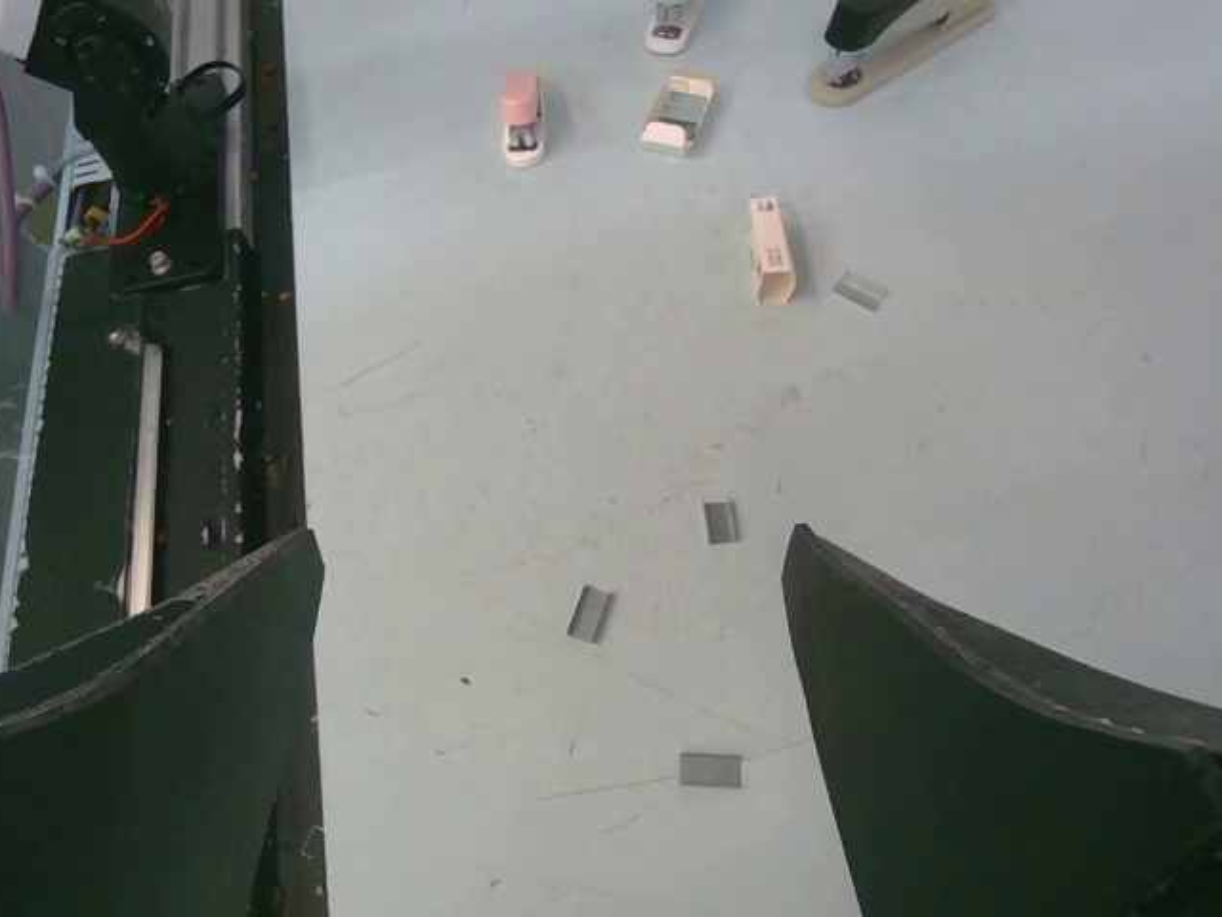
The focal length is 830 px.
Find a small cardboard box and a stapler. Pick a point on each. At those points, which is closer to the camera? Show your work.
Small cardboard box: pixel (768, 234), depth ~ 45.8 cm
Stapler: pixel (907, 42), depth ~ 56.1 cm
Compare the depths: 45.8 < 56.1
Closer: small cardboard box
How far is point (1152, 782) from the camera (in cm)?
5.7
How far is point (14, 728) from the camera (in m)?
0.067
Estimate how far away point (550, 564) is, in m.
0.409
